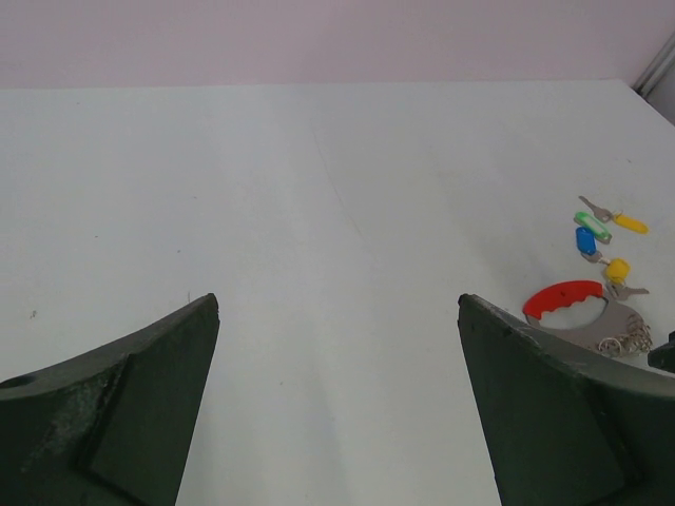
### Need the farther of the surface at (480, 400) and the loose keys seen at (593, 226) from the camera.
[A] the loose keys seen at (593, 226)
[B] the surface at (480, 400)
A

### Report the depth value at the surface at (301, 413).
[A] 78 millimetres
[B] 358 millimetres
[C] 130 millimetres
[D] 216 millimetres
B

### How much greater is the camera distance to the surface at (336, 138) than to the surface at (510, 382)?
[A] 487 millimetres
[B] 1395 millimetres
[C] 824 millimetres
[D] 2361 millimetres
A

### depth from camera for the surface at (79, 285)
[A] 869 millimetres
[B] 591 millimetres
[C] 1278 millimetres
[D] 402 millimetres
D

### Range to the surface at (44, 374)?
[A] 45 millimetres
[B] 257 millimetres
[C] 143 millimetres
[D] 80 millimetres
D

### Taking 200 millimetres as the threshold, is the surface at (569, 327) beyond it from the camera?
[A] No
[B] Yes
B

